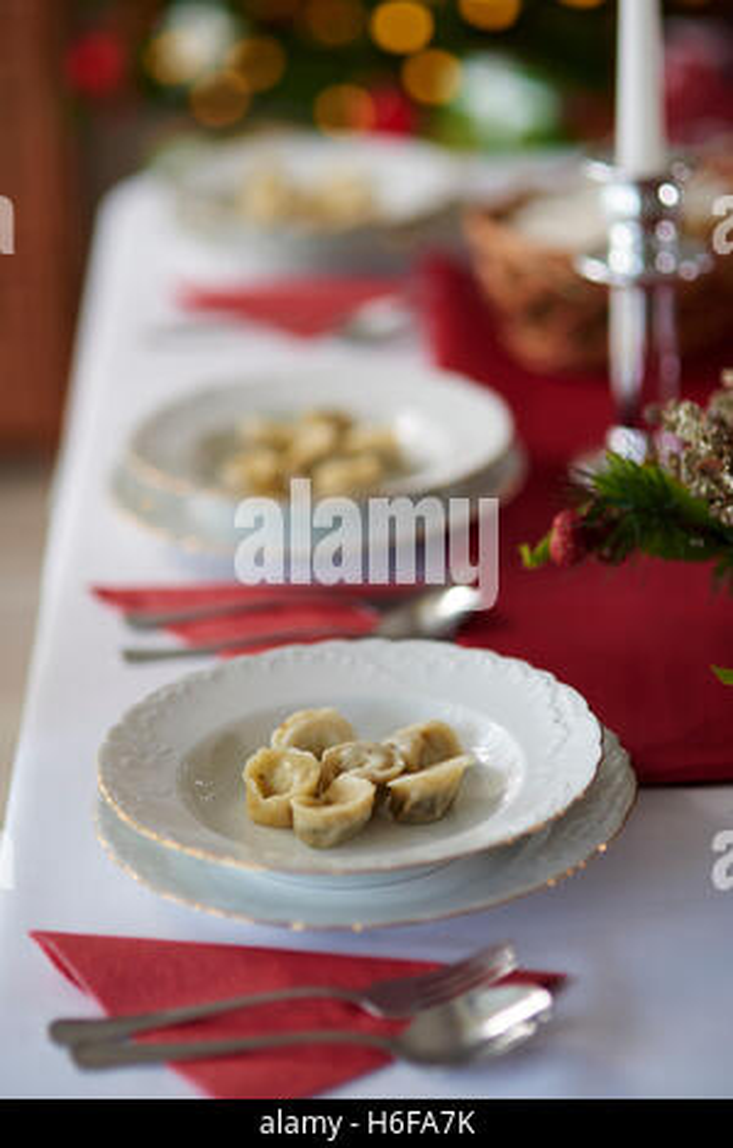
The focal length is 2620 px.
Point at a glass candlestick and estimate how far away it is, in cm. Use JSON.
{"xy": [641, 296], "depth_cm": 166.6}
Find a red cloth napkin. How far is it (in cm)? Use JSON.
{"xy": [233, 978], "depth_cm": 119.7}
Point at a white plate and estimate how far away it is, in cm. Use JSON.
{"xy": [392, 897], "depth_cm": 122.0}
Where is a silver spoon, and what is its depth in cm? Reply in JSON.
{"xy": [414, 1044], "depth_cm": 113.4}
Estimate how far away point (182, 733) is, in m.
1.32
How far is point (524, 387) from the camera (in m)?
1.91
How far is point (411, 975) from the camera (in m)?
1.19
